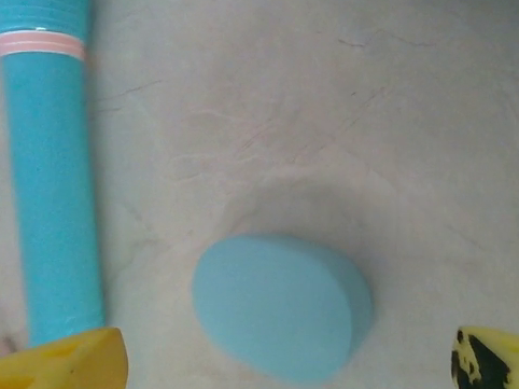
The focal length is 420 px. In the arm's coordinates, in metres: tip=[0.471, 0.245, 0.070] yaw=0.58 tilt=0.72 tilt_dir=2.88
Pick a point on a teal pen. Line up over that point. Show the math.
Teal pen: at (44, 168)
Spot straight below the gripper: (340, 320)
Gap right in the picture ≈ -0.135 m
Gap up in the picture ≈ 0.051 m
Picture right, in the arm's axes = (cos(yaw), sin(yaw)) = (cos(0.58), sin(0.58)) = (0.836, 0.548)
Picture up, in the arm's axes = (-sin(yaw), cos(yaw)) = (-0.548, 0.836)
Move = gap right × picture right + gap up × picture up = -0.135 × (0.836, 0.548) + 0.051 × (-0.548, 0.836) = (-0.141, -0.031) m
New position = tip + move = (0.471, 0.245) + (-0.141, -0.031) = (0.330, 0.214) m
Length of the move = √((-0.141)² + (-0.031)²) = 0.144 m
Lined up before moving (within 0.02 m)? 0.144 ≥ 0.02, so no
